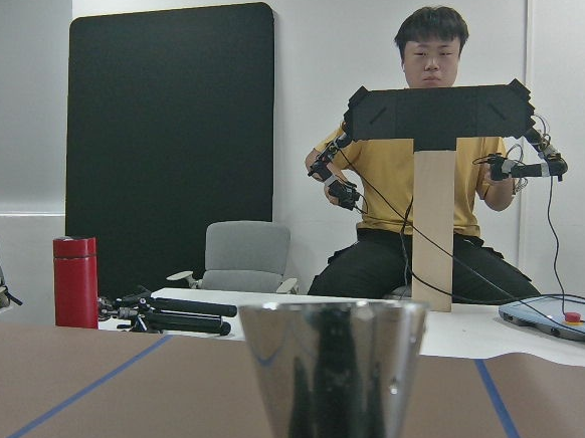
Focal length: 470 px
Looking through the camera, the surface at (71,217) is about 260.9 cm away.
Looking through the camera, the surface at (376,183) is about 162.3 cm away.
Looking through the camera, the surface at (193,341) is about 62.7 cm away.
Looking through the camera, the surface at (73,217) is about 260.7 cm away.
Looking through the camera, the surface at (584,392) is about 46.8 cm away.
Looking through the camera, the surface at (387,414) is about 19.0 cm away.
